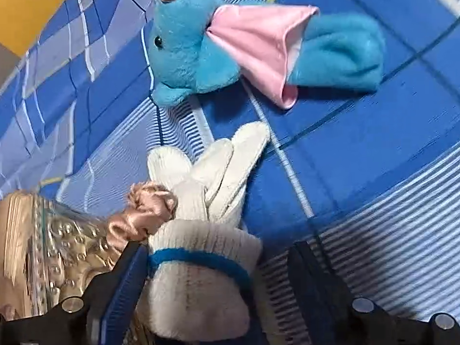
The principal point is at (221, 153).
Camera-frame coordinates of the blue plush toy (x right, y down, z forward), in centimetres?

(-1.2, -6.4, 15.6)

What is the position of the white knit glove in centimetres, measured from the camera along the axes x right, y down, z forward?

(-0.5, 3.7, 10.8)

What translation vector, in centimetres, points from the camera to the pink satin scrunchie? Axes: x right, y down, z forward.

(-2.9, 1.8, 12.2)

